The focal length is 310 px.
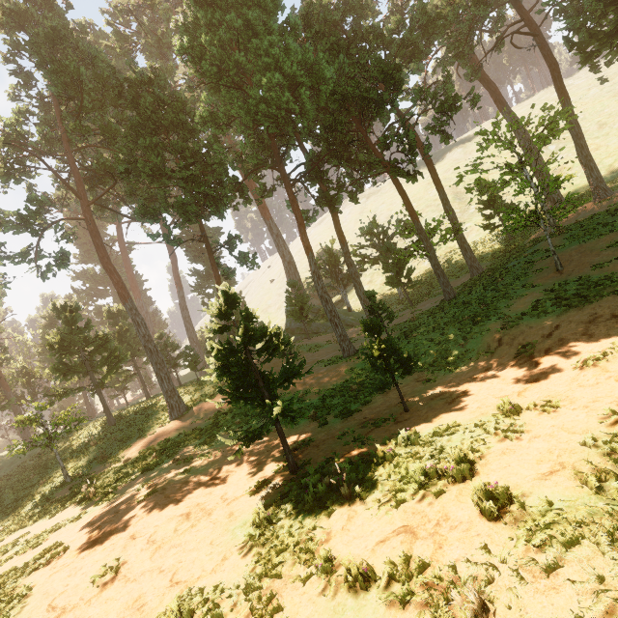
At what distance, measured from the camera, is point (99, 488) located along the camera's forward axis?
15789mm

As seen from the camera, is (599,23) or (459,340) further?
(599,23)

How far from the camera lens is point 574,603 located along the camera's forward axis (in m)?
3.57

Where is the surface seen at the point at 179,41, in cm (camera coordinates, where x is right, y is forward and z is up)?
(-697, 1658, 1438)

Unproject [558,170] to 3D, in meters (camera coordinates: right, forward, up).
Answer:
(29.43, 36.44, 16.34)

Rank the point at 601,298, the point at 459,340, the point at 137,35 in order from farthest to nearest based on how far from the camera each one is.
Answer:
1. the point at 137,35
2. the point at 459,340
3. the point at 601,298

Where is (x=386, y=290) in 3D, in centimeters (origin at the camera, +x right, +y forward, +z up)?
(978, 3888, 237)

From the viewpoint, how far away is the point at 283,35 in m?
20.4

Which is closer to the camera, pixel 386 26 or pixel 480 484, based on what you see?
pixel 480 484

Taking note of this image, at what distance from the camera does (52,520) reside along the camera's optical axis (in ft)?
46.2

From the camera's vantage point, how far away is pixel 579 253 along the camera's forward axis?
1734 centimetres

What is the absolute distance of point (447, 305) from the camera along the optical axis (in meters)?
21.0

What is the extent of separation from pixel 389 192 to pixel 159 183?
2442 inches

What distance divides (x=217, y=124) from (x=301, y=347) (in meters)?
18.1

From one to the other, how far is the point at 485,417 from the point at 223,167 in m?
22.1

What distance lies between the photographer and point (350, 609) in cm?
466

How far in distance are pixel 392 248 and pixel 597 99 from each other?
5048 cm

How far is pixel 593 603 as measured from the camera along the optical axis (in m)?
3.45

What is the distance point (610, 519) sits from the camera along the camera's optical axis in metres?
4.16

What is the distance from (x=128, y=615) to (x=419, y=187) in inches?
2625

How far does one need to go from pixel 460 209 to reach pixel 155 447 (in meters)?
45.1

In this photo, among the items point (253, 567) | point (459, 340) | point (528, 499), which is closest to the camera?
point (528, 499)

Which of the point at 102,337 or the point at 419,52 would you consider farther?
the point at 102,337
